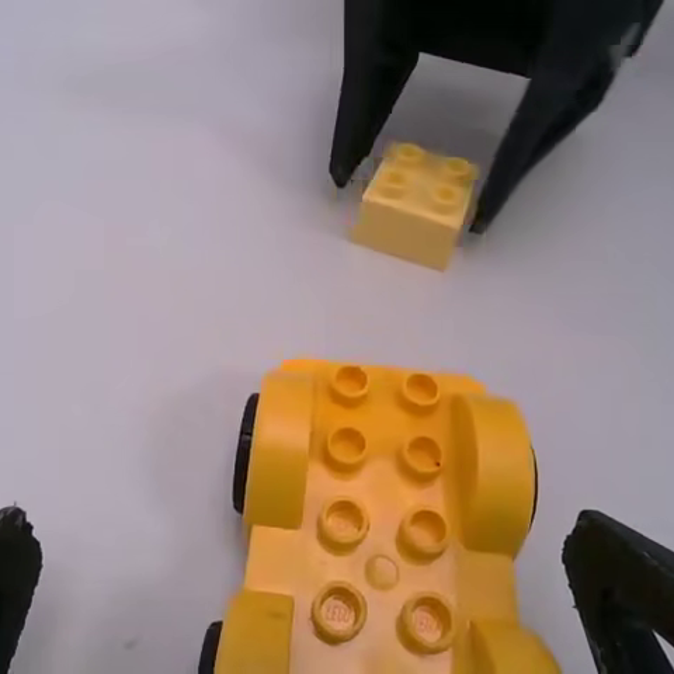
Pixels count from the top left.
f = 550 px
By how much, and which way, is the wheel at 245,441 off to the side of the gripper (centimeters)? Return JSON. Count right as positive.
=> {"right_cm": -1.1}
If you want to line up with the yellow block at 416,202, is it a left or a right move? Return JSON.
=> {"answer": "right"}
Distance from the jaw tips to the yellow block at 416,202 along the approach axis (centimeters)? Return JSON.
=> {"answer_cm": 10.2}
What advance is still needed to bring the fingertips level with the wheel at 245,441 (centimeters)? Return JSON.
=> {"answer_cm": 2.2}
